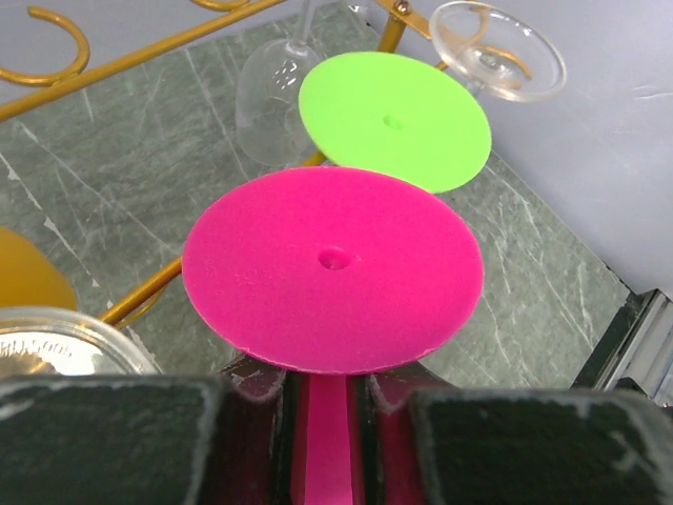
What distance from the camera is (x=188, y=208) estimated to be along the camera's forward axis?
0.49 meters

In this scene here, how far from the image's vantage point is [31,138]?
0.47 metres

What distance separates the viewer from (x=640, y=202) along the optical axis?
0.60m

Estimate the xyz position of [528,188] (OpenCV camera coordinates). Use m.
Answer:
(0.319, -0.110, 0.677)

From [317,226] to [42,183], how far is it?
47.2cm

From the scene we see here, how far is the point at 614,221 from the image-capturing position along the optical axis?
0.64 meters

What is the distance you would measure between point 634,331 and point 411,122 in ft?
2.12

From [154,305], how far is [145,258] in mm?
55

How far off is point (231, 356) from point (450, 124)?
35.0 cm

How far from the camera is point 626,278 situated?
675 mm

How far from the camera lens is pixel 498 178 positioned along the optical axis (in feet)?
2.19

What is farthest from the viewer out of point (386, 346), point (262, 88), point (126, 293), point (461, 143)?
point (126, 293)

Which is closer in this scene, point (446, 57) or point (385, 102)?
point (385, 102)

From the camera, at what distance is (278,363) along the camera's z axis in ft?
0.26

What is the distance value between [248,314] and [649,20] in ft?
2.11

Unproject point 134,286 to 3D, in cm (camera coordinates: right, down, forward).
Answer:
(-21.2, 3.3, 43.1)

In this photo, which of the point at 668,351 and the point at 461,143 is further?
the point at 668,351

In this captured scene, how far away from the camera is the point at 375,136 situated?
0.488ft

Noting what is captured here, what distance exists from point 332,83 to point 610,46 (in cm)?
56.4

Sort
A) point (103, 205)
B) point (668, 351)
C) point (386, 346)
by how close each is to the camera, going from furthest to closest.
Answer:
point (668, 351) > point (103, 205) > point (386, 346)

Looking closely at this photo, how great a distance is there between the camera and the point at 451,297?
91 millimetres

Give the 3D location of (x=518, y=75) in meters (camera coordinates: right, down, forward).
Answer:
(0.087, -0.085, 0.193)

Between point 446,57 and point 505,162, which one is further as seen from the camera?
point 505,162
